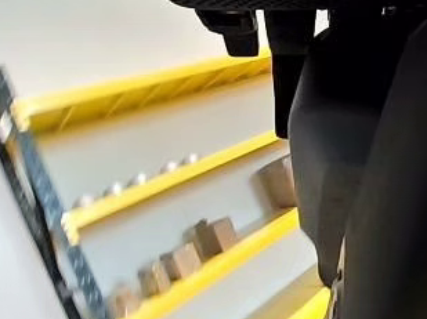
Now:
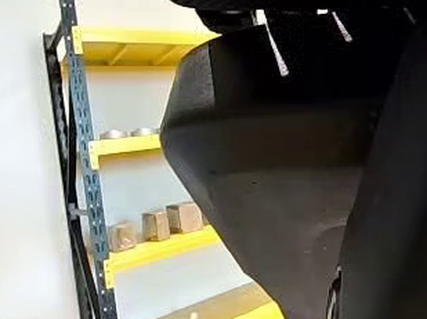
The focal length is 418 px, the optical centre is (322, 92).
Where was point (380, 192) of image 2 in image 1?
on the gripper
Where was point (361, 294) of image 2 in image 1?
on the gripper
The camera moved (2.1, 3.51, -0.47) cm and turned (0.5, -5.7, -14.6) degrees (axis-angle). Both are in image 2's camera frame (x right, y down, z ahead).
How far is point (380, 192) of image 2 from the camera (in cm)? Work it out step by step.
Same point in image 1: it moves with the camera, so can't triangulate
Estimated depth ≈ 8.2 cm
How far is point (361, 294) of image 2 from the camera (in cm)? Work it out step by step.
Same point in image 1: it moves with the camera, so can't triangulate
Estimated depth ≈ 9.0 cm
